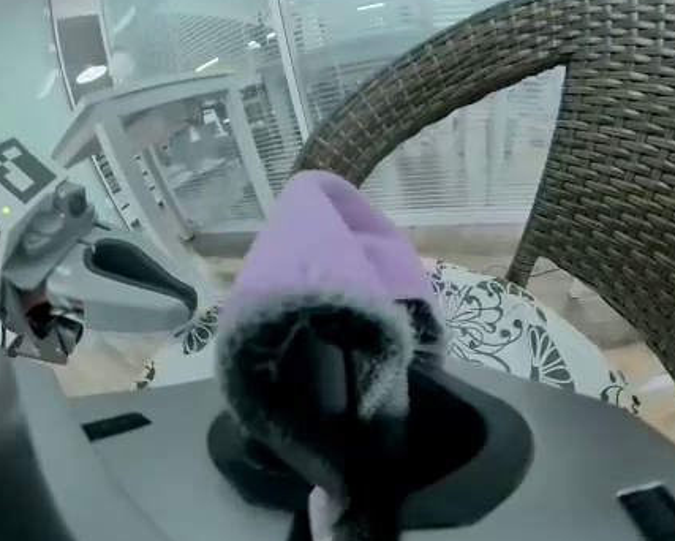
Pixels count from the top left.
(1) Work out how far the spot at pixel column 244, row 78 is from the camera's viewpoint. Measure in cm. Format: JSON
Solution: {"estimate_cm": 76.7}
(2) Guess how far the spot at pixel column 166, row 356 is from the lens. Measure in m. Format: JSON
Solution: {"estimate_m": 0.211}
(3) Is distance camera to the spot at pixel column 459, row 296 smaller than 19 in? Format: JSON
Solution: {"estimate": true}
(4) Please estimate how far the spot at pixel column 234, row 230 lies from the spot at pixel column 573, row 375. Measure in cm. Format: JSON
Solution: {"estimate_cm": 140.0}
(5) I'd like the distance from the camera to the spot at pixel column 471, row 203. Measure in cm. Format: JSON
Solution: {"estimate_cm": 90.4}
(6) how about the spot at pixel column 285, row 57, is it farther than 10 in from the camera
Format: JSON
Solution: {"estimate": true}
